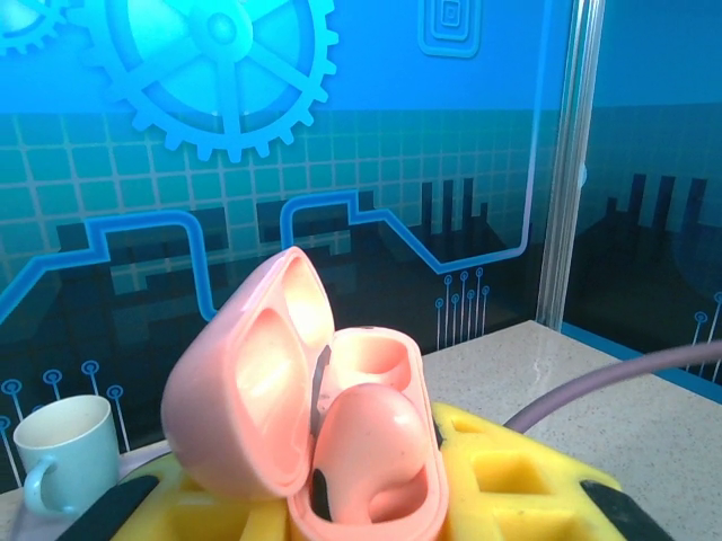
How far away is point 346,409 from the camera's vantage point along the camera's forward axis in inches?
2.33

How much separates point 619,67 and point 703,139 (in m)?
0.179

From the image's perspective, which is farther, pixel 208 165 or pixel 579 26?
pixel 579 26

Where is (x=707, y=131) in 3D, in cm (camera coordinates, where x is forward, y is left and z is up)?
(62.9, -50.2, 20.1)

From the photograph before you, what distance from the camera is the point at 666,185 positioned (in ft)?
2.260

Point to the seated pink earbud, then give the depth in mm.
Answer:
[370, 445], 57 mm

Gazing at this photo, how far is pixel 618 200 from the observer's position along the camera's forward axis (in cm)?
75.6

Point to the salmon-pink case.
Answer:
[339, 417]

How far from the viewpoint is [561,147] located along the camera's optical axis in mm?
804

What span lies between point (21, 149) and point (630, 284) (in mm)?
886

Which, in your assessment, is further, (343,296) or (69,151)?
(343,296)

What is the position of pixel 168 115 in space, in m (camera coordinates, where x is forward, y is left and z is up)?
(0.481, 0.212, 0.170)

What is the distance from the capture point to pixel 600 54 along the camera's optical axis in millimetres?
737

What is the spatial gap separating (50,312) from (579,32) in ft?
2.886

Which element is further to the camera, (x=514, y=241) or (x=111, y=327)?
(x=514, y=241)

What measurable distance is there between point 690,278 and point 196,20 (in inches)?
30.73

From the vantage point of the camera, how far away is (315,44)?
21.37 inches

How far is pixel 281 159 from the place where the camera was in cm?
55.8

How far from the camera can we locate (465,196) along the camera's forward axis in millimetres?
731
